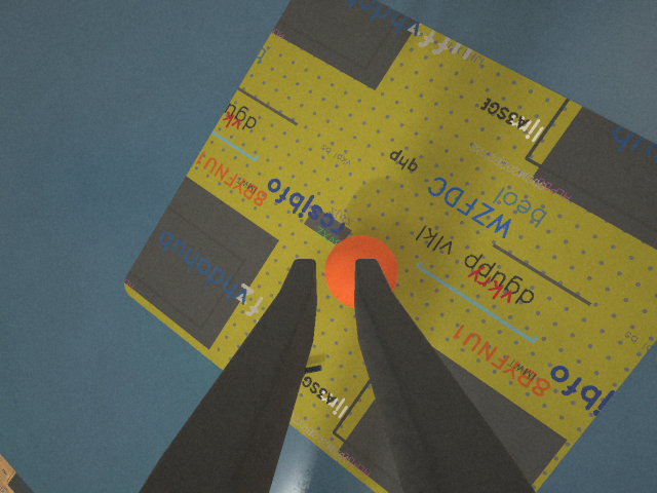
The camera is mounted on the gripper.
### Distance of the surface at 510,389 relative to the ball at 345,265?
It comes to 8.0 in.

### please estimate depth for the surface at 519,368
That's 10.8 in.

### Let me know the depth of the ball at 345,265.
Roughly 9.4 in.

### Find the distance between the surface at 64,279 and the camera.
About 14.3 in from the camera.

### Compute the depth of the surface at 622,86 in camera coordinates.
10.4 in, roughly.

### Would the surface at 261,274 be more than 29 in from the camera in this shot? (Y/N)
N.

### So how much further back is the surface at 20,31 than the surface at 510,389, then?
I'd say 4.1 in.

